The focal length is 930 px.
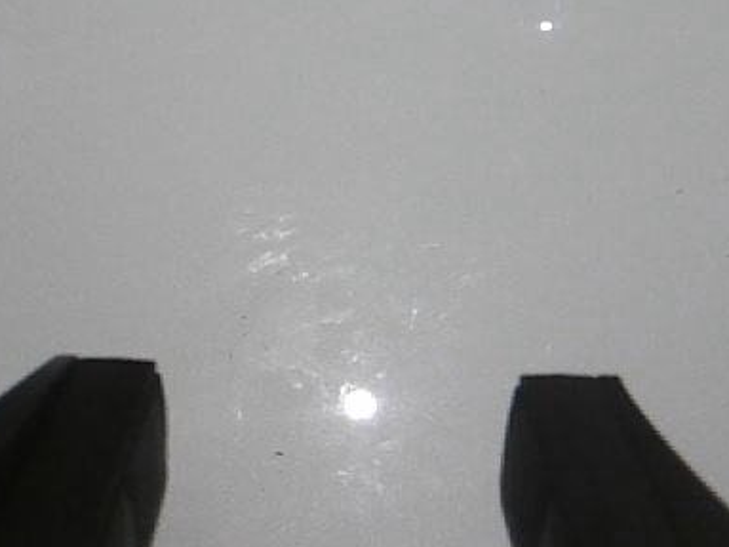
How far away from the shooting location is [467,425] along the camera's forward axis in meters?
0.385

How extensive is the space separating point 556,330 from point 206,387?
153 mm

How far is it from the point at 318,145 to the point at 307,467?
7.24 inches

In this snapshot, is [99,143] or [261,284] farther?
[99,143]

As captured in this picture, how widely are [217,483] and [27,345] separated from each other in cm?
11.4

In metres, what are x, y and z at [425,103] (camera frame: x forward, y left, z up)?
(0.507, -0.033, 0.093)

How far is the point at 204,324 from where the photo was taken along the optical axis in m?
0.421

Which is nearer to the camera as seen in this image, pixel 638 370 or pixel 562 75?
pixel 638 370

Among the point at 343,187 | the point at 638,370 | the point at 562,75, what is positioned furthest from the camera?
the point at 562,75

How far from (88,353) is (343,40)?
24.3cm

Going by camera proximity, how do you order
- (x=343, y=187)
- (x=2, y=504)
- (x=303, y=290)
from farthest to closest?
(x=343, y=187) > (x=303, y=290) > (x=2, y=504)

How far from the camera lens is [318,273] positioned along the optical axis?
1.431ft

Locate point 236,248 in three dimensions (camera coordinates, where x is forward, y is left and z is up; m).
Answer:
(0.448, 0.061, 0.012)

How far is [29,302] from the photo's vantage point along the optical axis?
0.433 m

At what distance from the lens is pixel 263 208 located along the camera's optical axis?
0.463 m

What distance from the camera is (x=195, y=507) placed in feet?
1.206

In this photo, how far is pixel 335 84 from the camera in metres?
0.521

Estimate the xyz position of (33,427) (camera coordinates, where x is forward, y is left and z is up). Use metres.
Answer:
(0.099, 0.035, -0.016)

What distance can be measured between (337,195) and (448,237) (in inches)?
2.42

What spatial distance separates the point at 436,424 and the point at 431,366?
1.06 inches

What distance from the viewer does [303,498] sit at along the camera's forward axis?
369 mm

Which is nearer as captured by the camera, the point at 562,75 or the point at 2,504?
the point at 2,504

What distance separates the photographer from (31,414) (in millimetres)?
99
